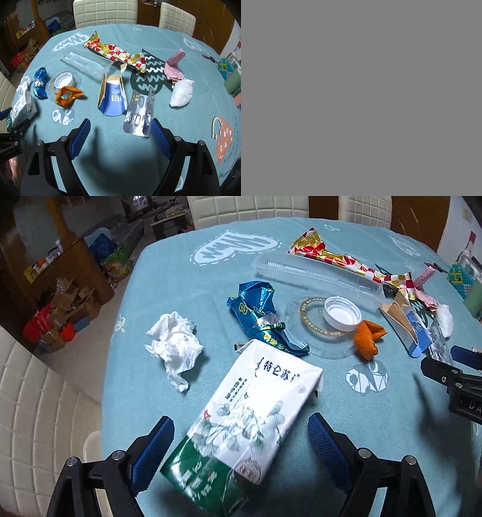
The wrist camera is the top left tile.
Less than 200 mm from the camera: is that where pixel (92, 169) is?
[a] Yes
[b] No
a
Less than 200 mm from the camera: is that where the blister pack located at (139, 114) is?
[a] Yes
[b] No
a
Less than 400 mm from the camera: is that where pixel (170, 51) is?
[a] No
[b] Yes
b
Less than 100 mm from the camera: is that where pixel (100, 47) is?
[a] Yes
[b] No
b
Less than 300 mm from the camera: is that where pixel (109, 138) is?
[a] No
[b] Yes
b
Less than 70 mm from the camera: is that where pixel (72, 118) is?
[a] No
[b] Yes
a
